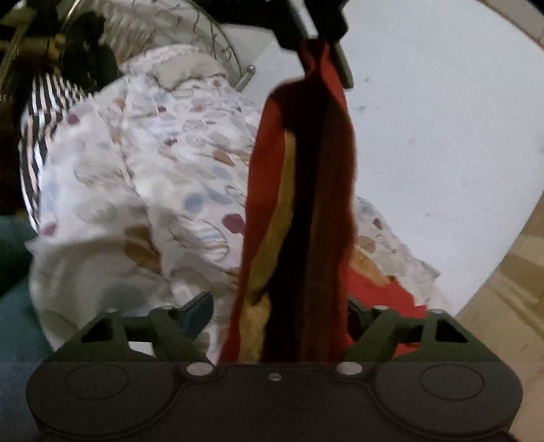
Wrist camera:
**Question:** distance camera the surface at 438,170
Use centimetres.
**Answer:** 133cm

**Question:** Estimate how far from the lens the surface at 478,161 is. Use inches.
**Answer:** 47in

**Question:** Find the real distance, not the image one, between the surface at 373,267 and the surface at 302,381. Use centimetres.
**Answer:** 54cm

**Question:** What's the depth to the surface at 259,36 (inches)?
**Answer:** 62in

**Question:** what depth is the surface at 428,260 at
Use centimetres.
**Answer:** 139cm

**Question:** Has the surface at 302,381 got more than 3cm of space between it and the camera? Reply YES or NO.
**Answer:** YES

